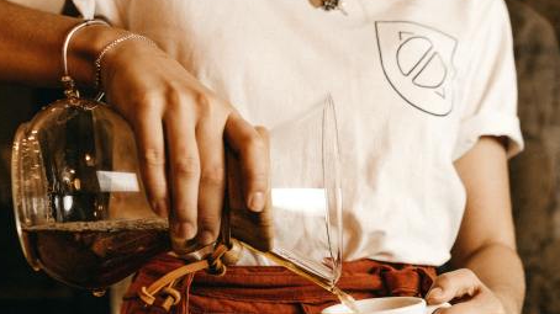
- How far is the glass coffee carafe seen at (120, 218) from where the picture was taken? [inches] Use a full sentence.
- The depth of the glass coffee carafe seen at (120, 218) is 35.1 in.
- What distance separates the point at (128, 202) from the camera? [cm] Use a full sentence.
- Along the camera's viewing axis, the point at (128, 202) is 88.9 cm out.
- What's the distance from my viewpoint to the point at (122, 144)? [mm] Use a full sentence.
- The estimated depth of the point at (122, 144) from the camera is 889 mm.
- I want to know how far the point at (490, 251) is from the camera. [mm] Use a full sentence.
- The distance between the lens and the point at (490, 251) is 1313 mm.
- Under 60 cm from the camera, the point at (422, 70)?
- No
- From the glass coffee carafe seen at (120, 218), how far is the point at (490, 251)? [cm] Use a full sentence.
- The 3D distance between the glass coffee carafe seen at (120, 218) and the point at (490, 251) comes to 48.7 cm.
